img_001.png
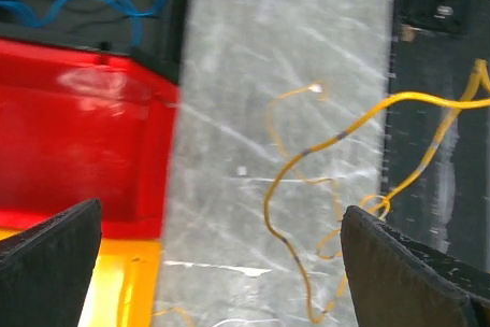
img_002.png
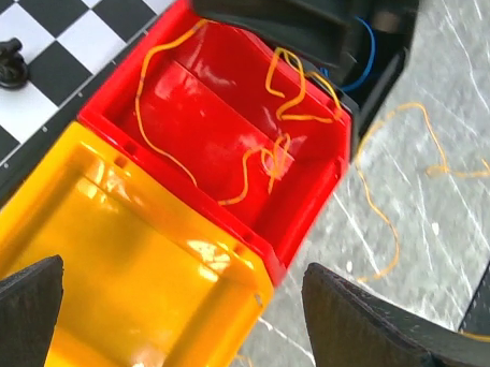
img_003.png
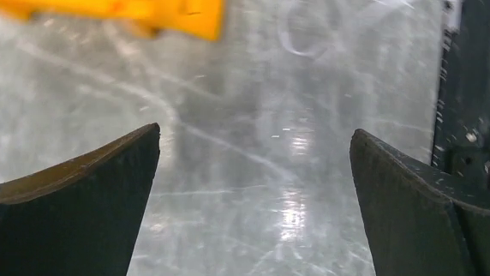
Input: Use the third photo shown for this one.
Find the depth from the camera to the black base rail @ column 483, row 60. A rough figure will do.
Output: Estimated at 12 inches.
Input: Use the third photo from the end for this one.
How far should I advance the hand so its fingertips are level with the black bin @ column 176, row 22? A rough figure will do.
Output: It's 9 inches.
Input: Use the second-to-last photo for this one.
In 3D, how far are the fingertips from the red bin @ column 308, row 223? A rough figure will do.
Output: It measures 7 inches.
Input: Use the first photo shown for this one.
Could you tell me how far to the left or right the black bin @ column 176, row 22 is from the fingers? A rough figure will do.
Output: About 2 inches to the left, I think.
